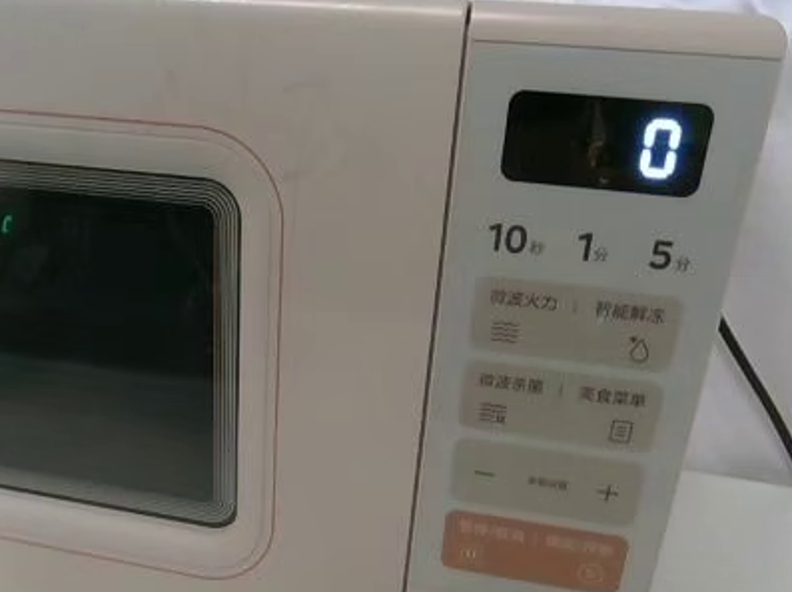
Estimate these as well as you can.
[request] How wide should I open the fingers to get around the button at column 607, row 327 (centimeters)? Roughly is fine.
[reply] approximately 2 cm
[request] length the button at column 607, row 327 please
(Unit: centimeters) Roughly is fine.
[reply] approximately 6 cm
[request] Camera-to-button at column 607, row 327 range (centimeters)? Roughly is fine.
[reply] approximately 23 cm
